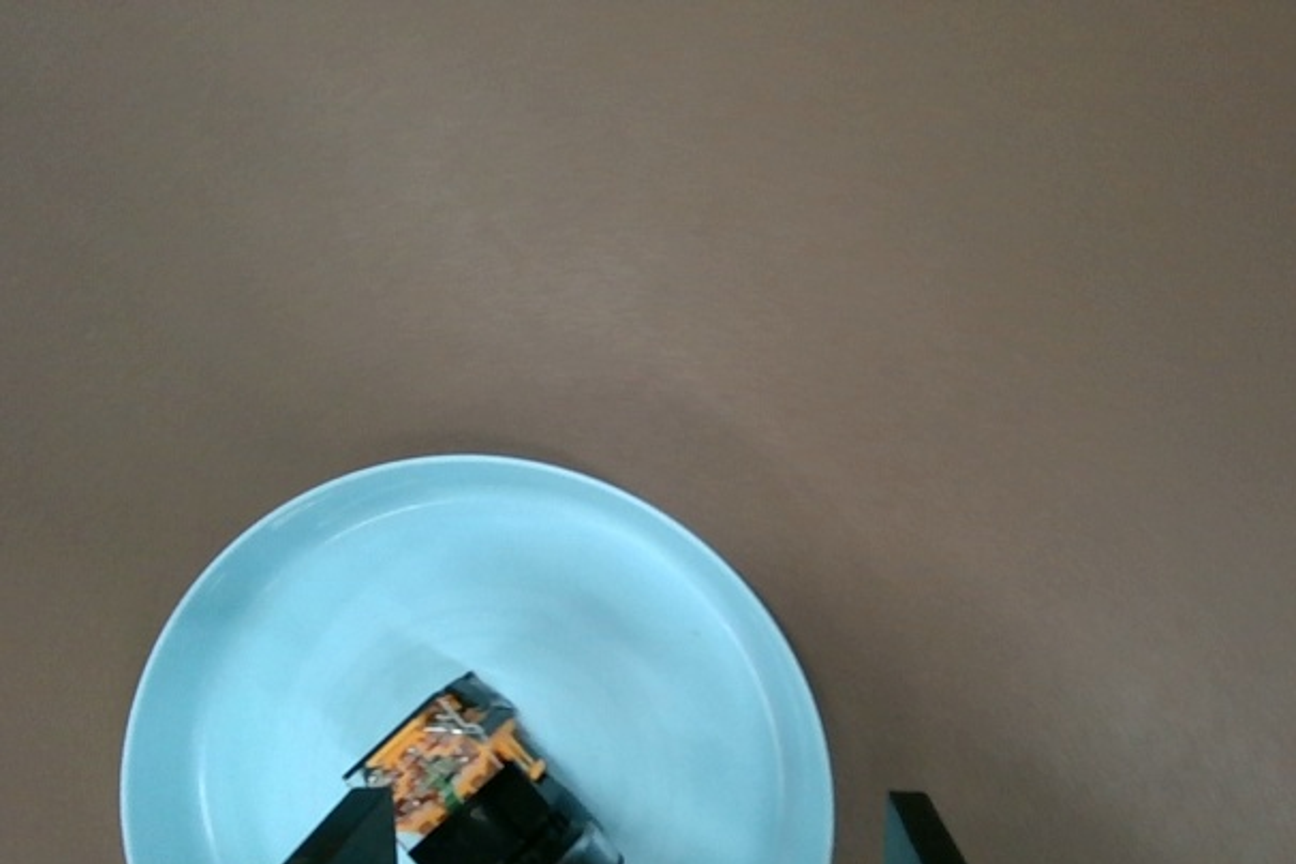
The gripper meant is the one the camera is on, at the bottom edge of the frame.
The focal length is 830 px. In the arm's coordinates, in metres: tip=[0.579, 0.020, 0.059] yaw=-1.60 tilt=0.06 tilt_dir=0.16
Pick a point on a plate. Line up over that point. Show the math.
Plate: pixel (411, 576)
Going straight down, the gripper lands at: (657, 740)
Offset right in the picture ≈ -0.067 m
Offset up in the picture ≈ 0.047 m
Picture right, in the arm's axes = (cos(yaw), sin(yaw)) = (cos(-1.60), sin(-1.60)) = (-0.029, -1.000)
Picture up, in the arm's axes = (-sin(yaw), cos(yaw)) = (1.000, -0.029)
Move = offset right × picture right + offset up × picture up = -0.067 × (-0.029, -1.000) + 0.047 × (1.000, -0.029) = (0.049, 0.066) m
New position = tip + move = (0.579, 0.020) + (0.049, 0.066) = (0.628, 0.086) m
Length of the move = √(0.049² + 0.066²) = 0.082 m
Lined up already (within 0.02 m)? 0.082 ≥ 0.02, so no
